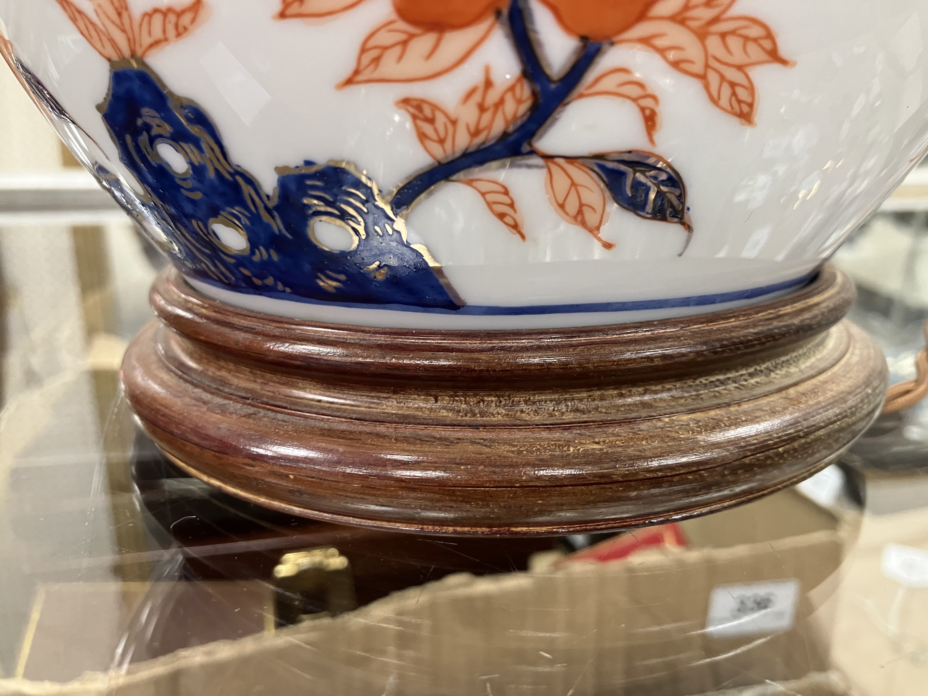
Operator: Find the depth of the round turned wooden stand.
A. 74.2 centimetres B. 35.9 centimetres C. 51.6 centimetres D. 25.0 centimetres
Robot: D.
Operator: Which sits closer to the camera, the spot at pixel 228,391 or the spot at pixel 725,4, in this frame?
A. the spot at pixel 228,391 B. the spot at pixel 725,4
Robot: B.
Operator: Could you estimate how far the white price label at pixel 752,608 is from the camera?
A. 12.8 centimetres B. 25.8 centimetres C. 6.4 centimetres D. 51.7 centimetres
Robot: B.
Operator: Any idea how far the round turned wooden stand at pixel 507,410 is from the white price label at pixel 752,608?
A. 20.5 centimetres B. 12.9 centimetres C. 8.1 centimetres
Robot: C.
Operator: Not the pixel distance, the real one: how far is the spot at pixel 696,284 from the spot at pixel 500,409?
A. 11.6 centimetres B. 5.7 centimetres
Robot: B.
